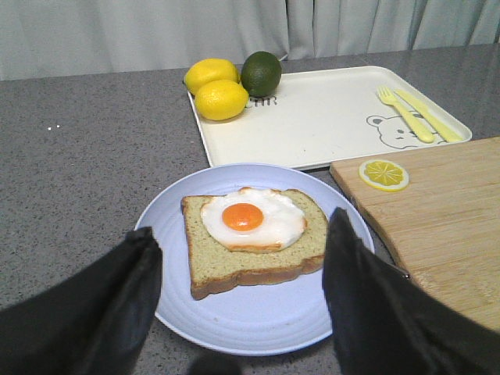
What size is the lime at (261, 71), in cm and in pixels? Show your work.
Physical size ≈ 7.4 cm
Edges: (261, 51), (261, 96)
Apparent size = 96 − 51 = 45 px
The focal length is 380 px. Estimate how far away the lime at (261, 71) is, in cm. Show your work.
Depth = focal length × physical size ÷ apparent size = 380 × 7.4 ÷ 45 = 62.5 cm
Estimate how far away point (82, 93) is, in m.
0.649
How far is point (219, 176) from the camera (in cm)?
44.2
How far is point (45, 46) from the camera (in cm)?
65.5
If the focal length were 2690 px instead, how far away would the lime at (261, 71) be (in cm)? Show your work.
Depth = focal length × physical size ÷ apparent size = 2690 × 7.4 ÷ 45 = 442.4 cm
